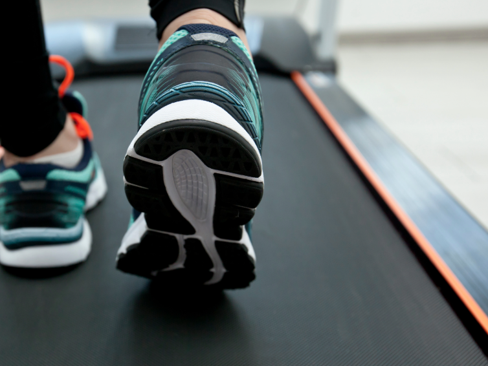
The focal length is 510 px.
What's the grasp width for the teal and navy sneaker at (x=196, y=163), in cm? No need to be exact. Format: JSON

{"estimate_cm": 10}

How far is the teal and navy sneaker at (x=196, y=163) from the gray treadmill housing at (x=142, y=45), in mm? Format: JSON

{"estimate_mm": 815}

